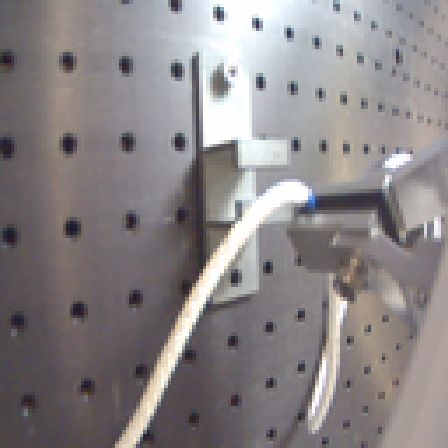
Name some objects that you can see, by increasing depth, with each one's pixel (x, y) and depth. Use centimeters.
1. metal pegboard: [99, 201]; 13.8 cm
2. silver metal bracket: [229, 152]; 16.0 cm

